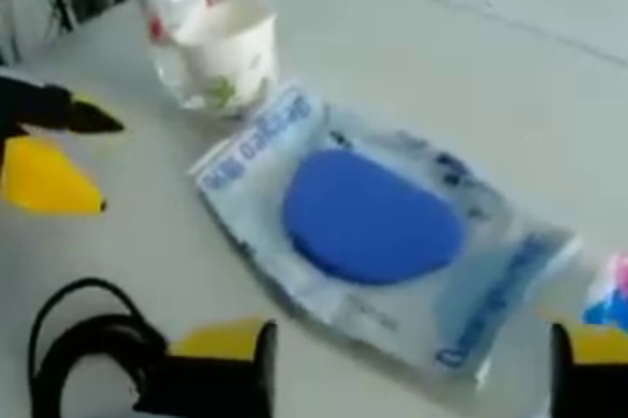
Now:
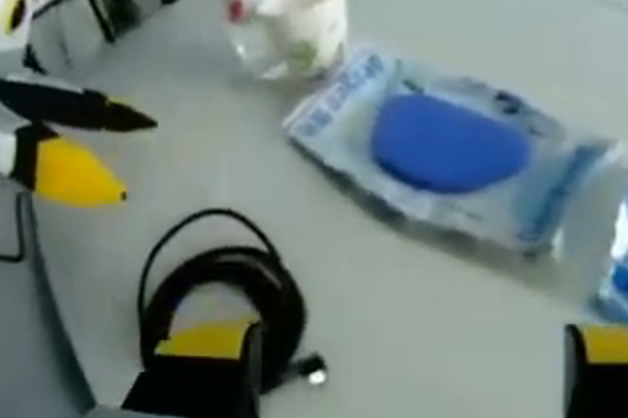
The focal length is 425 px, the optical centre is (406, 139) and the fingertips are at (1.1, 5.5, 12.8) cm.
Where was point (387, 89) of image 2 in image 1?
[311, 139]
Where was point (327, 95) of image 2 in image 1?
[241, 141]
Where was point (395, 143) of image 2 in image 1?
[309, 211]
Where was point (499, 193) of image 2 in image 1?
[422, 290]
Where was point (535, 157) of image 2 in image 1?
[472, 246]
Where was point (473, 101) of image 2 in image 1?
[408, 163]
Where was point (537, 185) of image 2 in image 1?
[469, 284]
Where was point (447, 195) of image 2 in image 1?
[362, 286]
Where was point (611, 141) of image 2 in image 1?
[567, 233]
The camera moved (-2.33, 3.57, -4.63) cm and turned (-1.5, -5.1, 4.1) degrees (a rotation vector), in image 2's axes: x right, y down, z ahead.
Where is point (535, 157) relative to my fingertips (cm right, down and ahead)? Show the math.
Same point in image 1: (472, 246)
Lens distortion: small
Without the rotation = (472, 246) rotated by (1.5, 5.1, -4.1) degrees = (518, 230)
Parallax in y = 230 - 157 = 73 px
Pixels from centre = 230 - 139 = 91 px
Depth = (focal length × move down - pixels from centre × move ahead) / parallax = (425 × 3.57 - 91 × (-4.63)) / 73 = (1517.25 - (-421.33)) / 73 = 1938.58 / 73 = 26.6 cm
Right of the camera ≈ 8.3 cm
Down from the camera ≈ 1.1 cm
From the fingertips = (right, down, depth) - fingertips = (8.3, 1.1, 26.6) - (1.1, 5.5, 12.8) = (7.2, -4.4, 13.8) cm
If I closed now, would that point be between the fingertips? no
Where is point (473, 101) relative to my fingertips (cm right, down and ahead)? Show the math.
Same point in image 1: (408, 163)
Lens distortion: small
Without the rotation = (408, 163) rotated by (1.5, 5.1, -4.1) degrees = (447, 150)
Parallax in y = 150 - 101 = 49 px
Pixels from centre = 150 - 139 = 11 px
Depth = (focal length × move down - pixels from centre × move ahead) / parallax = (425 × 3.57 - 11 × (-4.63)) / 49 = (1517.25 - (-50.93)) / 49 = 1568.18 / 49 = 32.0 cm
Right of the camera = (x - centre x) × depth / focal length = (473 - 406) × 32.0 / 425 = 5.0 cm
Down from the camera = (y - centre y) × depth / focal length = (101 - 139) × 32.0 / 425 = -2.9 cm
From the fingertips = (right, down, depth) - fingertips = (5.0, -2.9, 32.0) - (1.1, 5.5, 12.8) = (3.9, -8.4, 19.2) cm
If I closed now, would that point be between the fingertips? no
